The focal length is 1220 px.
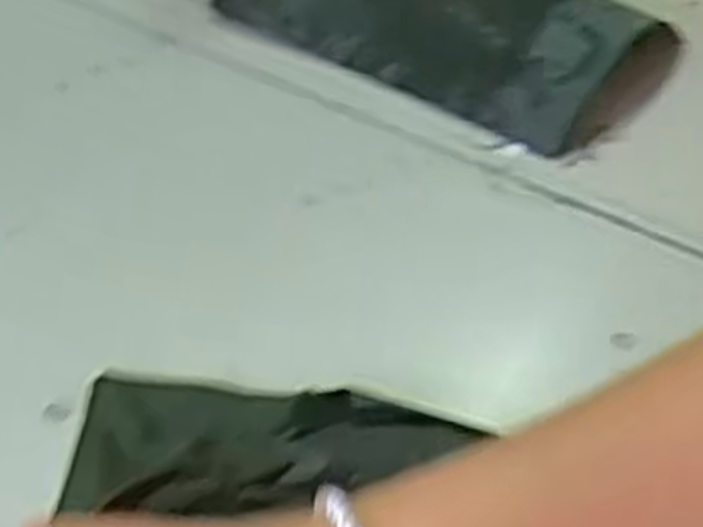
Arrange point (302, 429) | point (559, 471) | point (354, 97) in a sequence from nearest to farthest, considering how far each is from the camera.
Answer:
1. point (559, 471)
2. point (302, 429)
3. point (354, 97)

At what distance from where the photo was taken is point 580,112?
0.864m

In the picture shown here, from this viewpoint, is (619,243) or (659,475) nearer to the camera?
(659,475)

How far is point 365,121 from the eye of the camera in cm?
87.2

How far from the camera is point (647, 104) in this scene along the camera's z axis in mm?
901

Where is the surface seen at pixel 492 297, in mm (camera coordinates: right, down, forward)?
(86, 21, 749)

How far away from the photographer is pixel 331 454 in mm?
609

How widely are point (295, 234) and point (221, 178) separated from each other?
65 millimetres

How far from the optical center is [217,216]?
78.2 cm

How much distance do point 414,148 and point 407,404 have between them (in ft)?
0.854

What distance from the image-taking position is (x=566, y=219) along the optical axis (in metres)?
0.794

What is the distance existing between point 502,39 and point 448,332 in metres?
0.269

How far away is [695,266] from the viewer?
2.509 ft

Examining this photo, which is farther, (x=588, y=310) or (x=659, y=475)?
(x=588, y=310)

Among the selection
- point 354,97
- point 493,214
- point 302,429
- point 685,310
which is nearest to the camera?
point 302,429

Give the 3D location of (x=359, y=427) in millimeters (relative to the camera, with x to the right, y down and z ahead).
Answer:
(4, 84, 625)

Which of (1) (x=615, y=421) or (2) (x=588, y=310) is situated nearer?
(1) (x=615, y=421)

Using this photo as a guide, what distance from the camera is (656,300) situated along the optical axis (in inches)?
28.81

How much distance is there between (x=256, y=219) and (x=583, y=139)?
0.838 ft

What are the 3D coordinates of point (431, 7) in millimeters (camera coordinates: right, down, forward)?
(60, -194, 933)

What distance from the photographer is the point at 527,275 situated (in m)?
0.756

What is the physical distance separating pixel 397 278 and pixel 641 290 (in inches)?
5.81

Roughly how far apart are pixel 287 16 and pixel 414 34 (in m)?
0.109
